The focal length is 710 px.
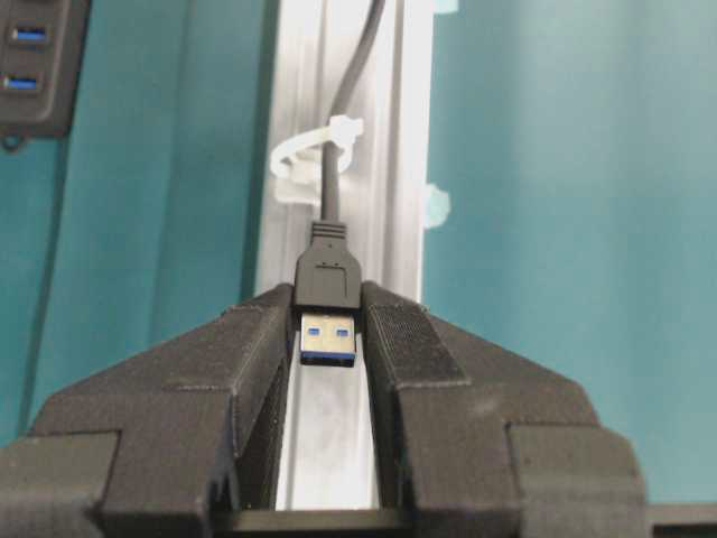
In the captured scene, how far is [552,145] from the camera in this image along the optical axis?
11.68 inches

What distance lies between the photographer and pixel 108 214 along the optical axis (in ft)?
0.945

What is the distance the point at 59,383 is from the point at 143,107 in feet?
0.384

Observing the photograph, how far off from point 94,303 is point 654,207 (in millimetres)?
229

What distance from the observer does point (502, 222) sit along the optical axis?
29.0 centimetres

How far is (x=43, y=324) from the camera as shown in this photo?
0.280 metres

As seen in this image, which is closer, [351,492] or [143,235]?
[351,492]

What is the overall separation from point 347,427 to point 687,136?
18.7cm

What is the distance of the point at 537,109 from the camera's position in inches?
11.80

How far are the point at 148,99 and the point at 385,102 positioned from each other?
0.102m

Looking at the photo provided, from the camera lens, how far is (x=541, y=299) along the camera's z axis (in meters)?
0.283

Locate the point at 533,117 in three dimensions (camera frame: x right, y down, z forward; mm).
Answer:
(79, -62, 299)

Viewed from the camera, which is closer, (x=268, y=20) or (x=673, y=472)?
(x=673, y=472)

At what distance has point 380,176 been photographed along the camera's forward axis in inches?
10.50

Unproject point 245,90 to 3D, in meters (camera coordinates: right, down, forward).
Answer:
(-0.041, -0.073, 0.300)

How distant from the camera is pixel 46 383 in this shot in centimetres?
27.4

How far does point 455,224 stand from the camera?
0.948ft

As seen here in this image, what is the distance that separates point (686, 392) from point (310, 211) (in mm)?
162

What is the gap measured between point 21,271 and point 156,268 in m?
0.055

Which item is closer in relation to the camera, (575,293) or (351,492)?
(351,492)

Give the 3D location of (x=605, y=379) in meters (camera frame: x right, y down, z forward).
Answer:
(0.102, 0.045, 0.277)
